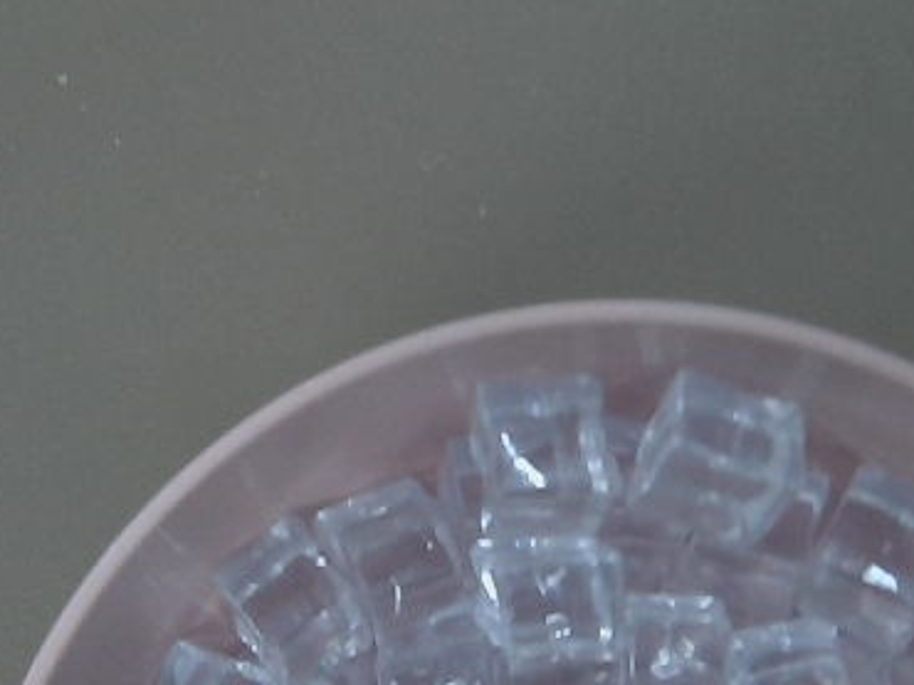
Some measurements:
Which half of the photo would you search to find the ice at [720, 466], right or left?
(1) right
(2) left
1
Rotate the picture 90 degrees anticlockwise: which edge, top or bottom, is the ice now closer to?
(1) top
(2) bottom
1
